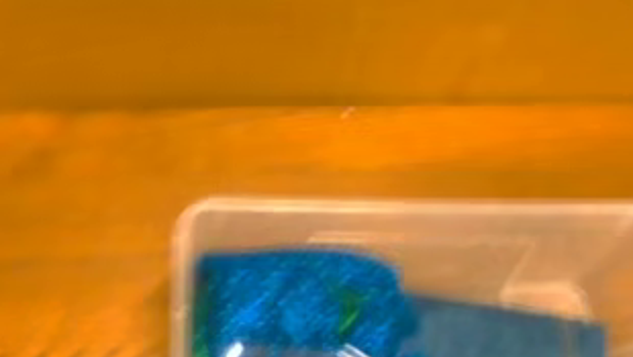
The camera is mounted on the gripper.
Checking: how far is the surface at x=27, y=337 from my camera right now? Depth: 53.9 centimetres.
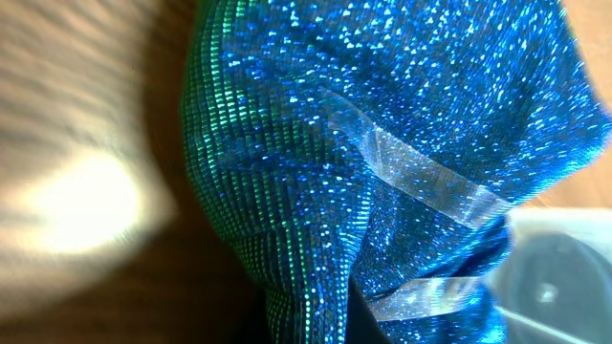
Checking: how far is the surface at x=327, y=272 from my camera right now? Depth: 6.7 centimetres.
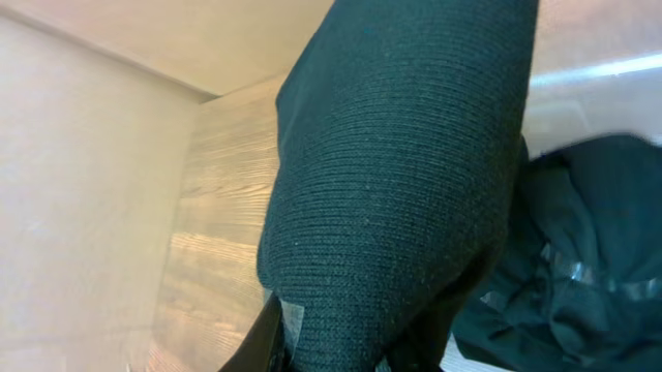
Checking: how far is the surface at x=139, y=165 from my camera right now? Depth: 86.0 centimetres.
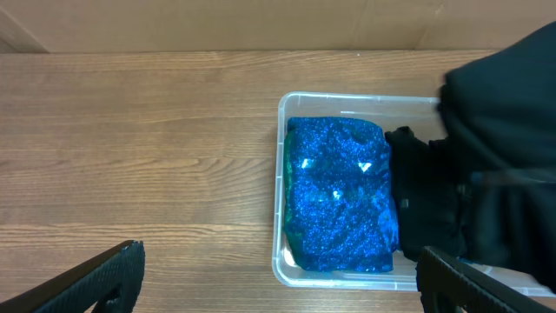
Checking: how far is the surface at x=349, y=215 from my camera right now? Depth: 39.3 centimetres.
